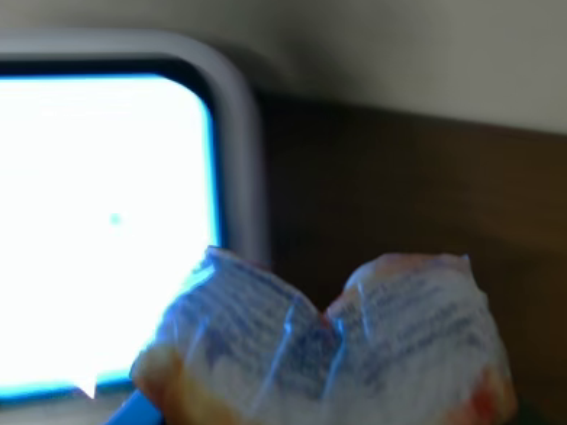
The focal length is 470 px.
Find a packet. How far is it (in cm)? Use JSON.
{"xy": [373, 377], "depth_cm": 6.4}
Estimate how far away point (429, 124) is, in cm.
22.9
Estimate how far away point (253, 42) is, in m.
0.218
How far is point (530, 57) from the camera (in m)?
0.241
